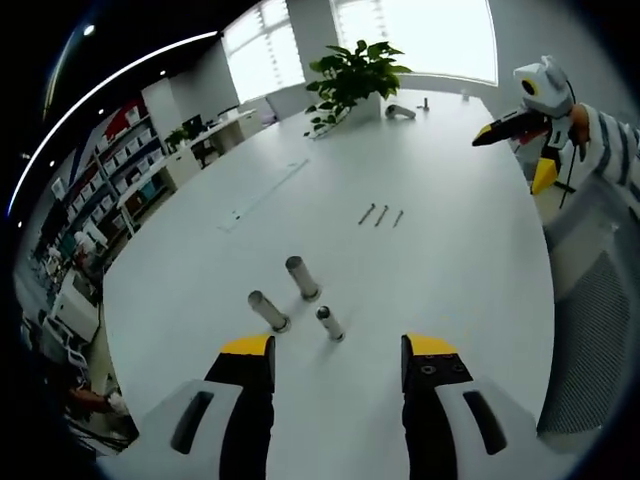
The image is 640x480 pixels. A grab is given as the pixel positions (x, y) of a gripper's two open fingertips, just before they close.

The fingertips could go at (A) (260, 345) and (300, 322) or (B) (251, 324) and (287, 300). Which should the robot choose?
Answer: B

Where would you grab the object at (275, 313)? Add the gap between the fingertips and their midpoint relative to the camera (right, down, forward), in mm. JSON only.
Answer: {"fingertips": [[256, 324], [280, 299]], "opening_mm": 40, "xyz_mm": [-71, 73, 215]}

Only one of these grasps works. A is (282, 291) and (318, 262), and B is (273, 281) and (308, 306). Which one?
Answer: A

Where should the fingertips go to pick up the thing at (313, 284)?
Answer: [[287, 287], [318, 270]]

